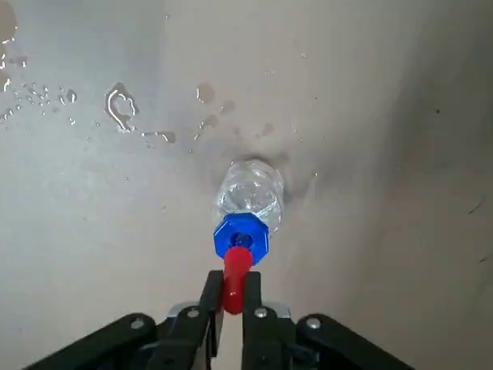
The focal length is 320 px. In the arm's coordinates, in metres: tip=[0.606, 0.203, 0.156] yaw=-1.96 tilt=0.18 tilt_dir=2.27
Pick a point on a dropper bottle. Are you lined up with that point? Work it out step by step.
Dropper bottle: pixel (250, 193)
Where the gripper would land: (244, 250)
Gap right in the image: about -0.002 m
Gap up in the image: about 0.018 m
Image right, in the arm's axes = (cos(yaw), sin(yaw)) = (cos(-1.96), sin(-1.96)) = (-0.379, -0.925)
Image up, in the arm's axes = (-sin(yaw), cos(yaw)) = (0.925, -0.379)
Move = gap right * image right + gap up * image up = -0.002 * (-0.379, -0.925) + 0.018 * (0.925, -0.379) = (0.017, -0.005) m
Target = tip + move = (0.606, 0.203) + (0.017, -0.005) = (0.623, 0.198) m
Length of the move = sqrt(0.017^2 + (-0.005)^2) = 0.018 m
Lined up (within 0.02 m)? 0.018 < 0.02, so yes
